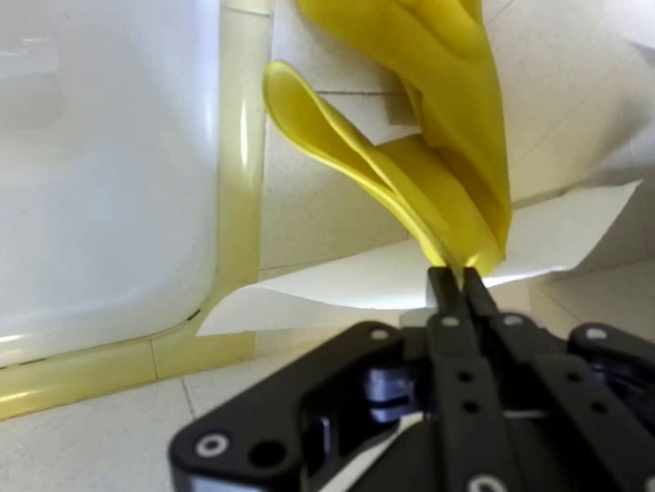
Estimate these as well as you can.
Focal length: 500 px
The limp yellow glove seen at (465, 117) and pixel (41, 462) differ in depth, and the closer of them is the limp yellow glove seen at (465, 117).
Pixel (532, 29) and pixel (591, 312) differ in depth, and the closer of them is pixel (532, 29).
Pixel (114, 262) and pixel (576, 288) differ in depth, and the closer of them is pixel (114, 262).
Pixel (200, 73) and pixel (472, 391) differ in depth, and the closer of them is pixel (472, 391).
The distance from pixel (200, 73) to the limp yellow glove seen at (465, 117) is 13.4 centimetres.
